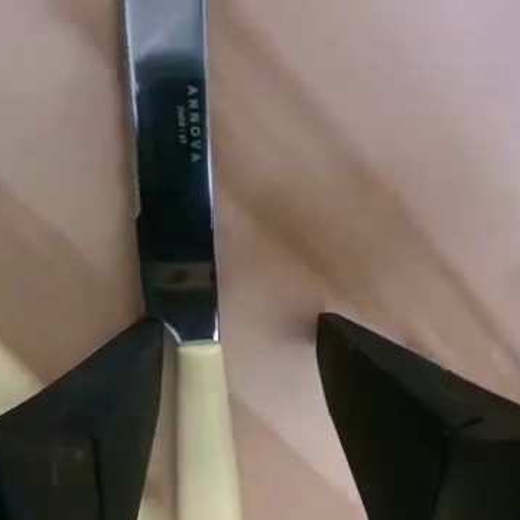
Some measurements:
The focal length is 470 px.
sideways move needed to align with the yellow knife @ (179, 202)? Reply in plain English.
In the left-right direction, the yellow knife @ (179, 202) is displaced from the claw by 1.6 cm to the left.

